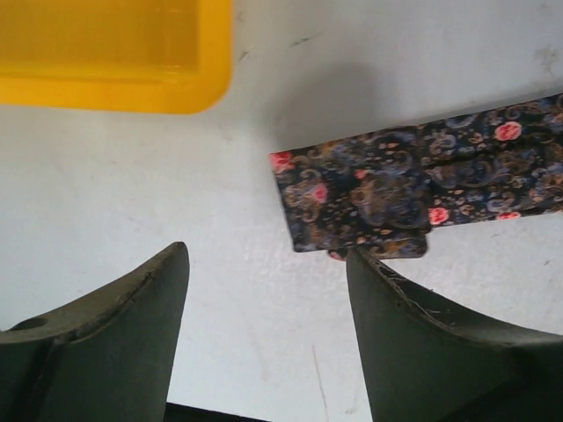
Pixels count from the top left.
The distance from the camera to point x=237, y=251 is 23.7 centimeters.
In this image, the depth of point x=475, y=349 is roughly 5.9 centimeters.
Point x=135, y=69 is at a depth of 20.6 centimeters.
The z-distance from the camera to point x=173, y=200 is 23.0 centimeters.
